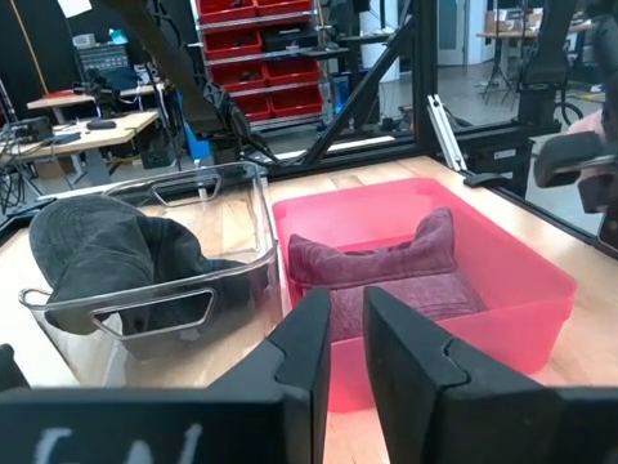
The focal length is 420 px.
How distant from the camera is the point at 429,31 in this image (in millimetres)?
725

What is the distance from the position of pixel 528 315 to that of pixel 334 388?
5.36 inches

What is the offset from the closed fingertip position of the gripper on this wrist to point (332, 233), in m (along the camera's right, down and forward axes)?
(0.018, -0.018, 0.397)

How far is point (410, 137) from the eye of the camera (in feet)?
2.75

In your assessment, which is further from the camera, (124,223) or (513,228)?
(513,228)

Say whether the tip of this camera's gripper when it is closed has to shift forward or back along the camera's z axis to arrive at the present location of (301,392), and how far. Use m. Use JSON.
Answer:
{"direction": "back", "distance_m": 0.053}

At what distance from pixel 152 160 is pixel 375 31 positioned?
2.19 m

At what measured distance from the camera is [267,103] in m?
3.54

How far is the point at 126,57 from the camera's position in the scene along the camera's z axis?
3.16 m

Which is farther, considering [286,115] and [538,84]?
[286,115]

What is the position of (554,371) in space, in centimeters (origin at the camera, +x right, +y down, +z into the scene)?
(18.1, 10.3, 30.5)

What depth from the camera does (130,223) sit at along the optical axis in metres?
0.34

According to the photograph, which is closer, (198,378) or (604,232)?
(198,378)

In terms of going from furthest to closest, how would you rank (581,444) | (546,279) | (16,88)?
1. (16,88)
2. (546,279)
3. (581,444)

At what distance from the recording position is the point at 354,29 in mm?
3503

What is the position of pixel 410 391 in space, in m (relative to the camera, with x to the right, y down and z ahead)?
(0.017, 0.027, 0.071)

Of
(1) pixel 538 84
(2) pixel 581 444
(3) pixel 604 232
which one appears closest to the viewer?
(2) pixel 581 444

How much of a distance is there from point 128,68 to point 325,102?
1593 mm

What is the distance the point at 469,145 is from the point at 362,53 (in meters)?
3.00

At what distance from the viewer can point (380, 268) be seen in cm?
38.5

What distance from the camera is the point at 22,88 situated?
10.755ft

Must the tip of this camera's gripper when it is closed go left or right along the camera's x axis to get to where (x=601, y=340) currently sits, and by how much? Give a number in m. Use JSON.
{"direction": "right", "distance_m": 0.222}

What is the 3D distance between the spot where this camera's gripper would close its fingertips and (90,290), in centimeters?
24.1

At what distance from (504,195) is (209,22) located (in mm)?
3353

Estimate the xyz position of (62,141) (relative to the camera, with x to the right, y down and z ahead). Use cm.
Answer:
(-106.0, -39.0, 178.1)

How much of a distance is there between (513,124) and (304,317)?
887 mm

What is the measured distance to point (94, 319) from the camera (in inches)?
11.05
